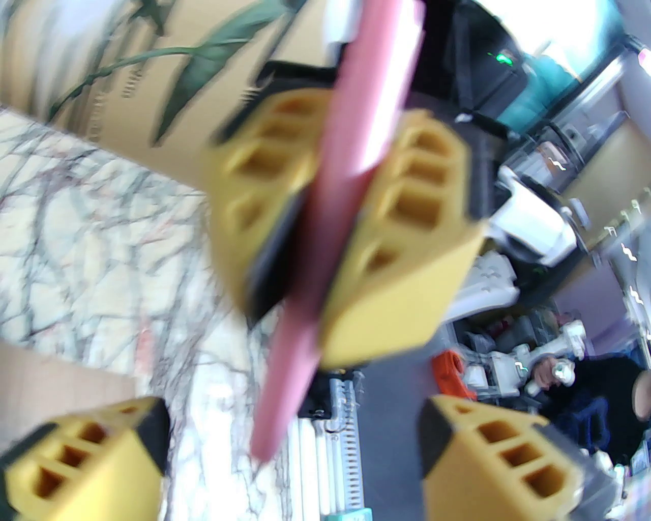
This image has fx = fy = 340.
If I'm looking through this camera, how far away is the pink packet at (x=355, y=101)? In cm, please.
It's roughly 6.3 centimeters from the lens.
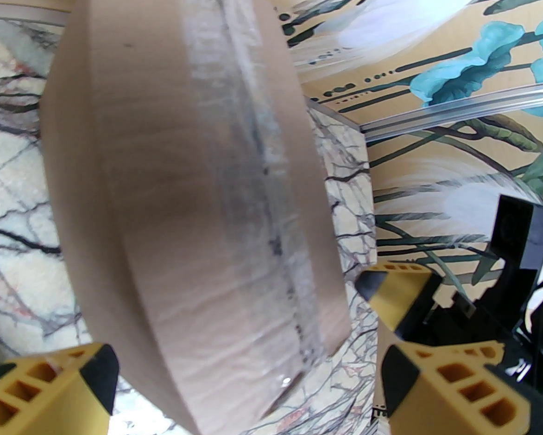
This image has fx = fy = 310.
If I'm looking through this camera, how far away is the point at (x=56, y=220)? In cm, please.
It's roughly 19.2 centimeters from the lens.
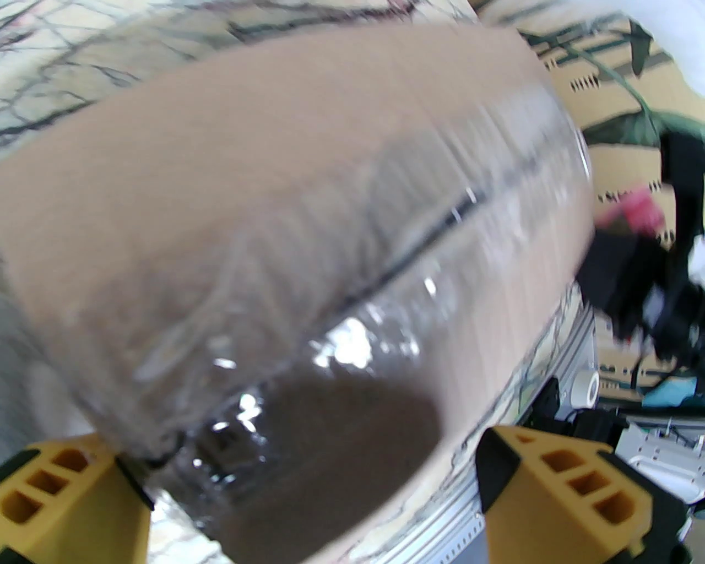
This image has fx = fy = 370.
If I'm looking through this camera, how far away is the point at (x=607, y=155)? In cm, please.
It's roughly 42.0 centimeters from the lens.
